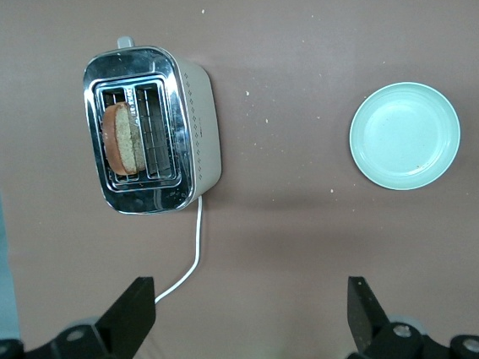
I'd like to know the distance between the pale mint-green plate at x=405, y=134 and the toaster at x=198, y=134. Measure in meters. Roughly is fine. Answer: 0.38 m
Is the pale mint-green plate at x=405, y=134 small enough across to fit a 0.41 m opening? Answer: yes
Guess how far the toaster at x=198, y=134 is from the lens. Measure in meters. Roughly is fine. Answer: 0.52 m
